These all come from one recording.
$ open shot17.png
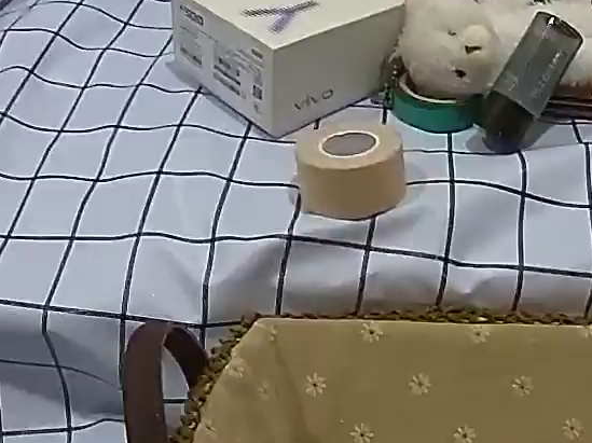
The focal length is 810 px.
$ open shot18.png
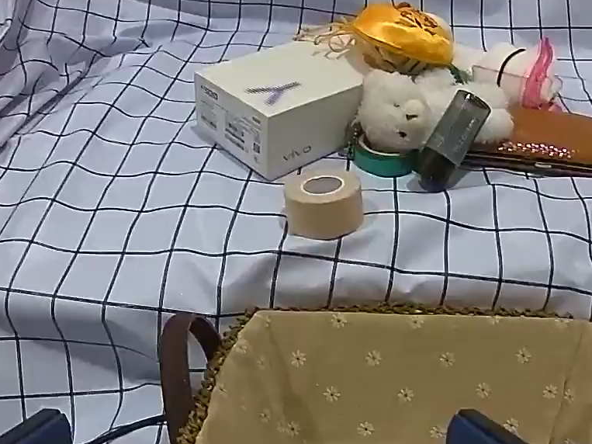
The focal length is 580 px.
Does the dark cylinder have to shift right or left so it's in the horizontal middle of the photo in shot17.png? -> left
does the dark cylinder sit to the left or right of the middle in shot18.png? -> right
